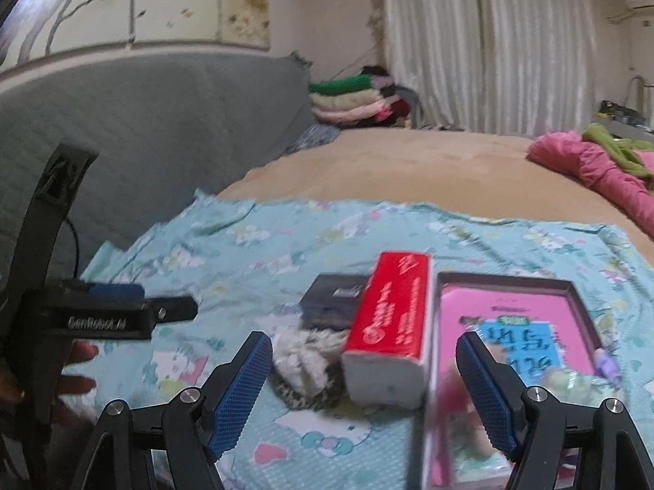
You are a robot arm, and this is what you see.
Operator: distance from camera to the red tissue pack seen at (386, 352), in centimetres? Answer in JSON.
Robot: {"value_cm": 23.9}
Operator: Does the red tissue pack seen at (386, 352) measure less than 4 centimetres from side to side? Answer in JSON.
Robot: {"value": false}
